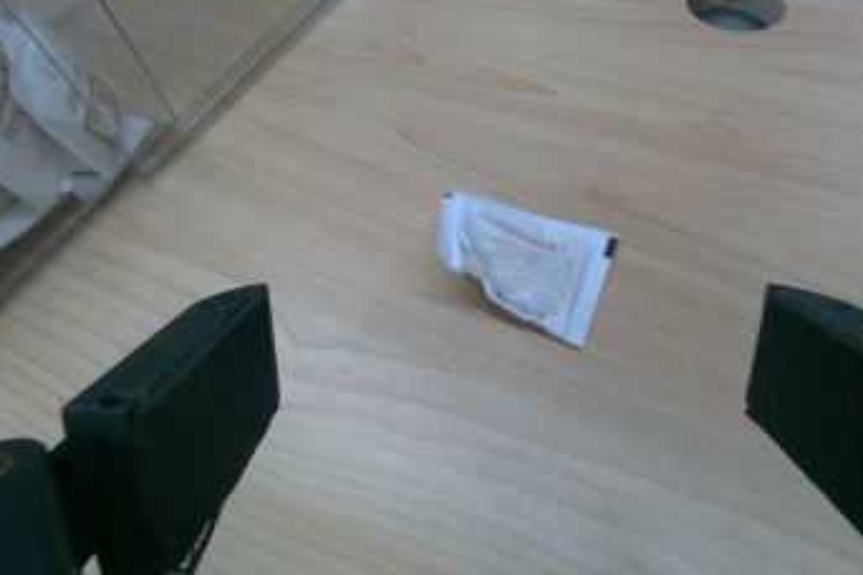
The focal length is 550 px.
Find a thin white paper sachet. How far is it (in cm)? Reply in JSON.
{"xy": [538, 258], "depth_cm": 20.1}
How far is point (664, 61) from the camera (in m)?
0.265
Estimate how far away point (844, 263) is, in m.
0.198
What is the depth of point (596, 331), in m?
0.190
